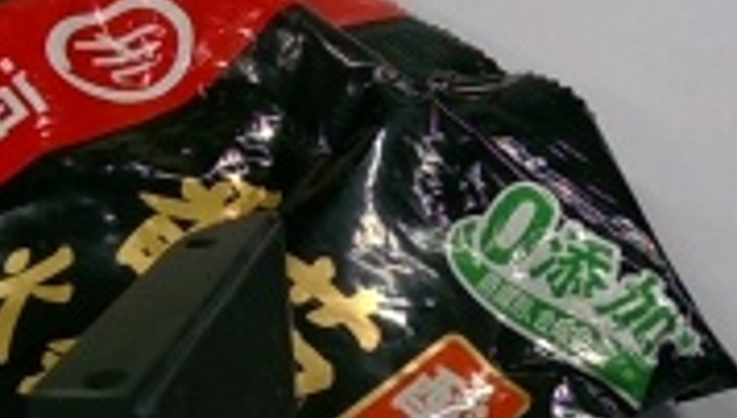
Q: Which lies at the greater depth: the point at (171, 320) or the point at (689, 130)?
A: The point at (689, 130).
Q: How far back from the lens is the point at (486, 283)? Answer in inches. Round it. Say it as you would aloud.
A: Five inches.
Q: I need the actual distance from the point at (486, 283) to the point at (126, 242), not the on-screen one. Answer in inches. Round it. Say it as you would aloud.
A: Two inches.
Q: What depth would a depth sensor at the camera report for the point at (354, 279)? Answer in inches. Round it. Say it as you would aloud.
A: Five inches.
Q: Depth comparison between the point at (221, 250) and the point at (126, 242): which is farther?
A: The point at (126, 242).
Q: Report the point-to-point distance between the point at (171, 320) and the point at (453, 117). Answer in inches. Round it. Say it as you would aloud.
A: Three inches.
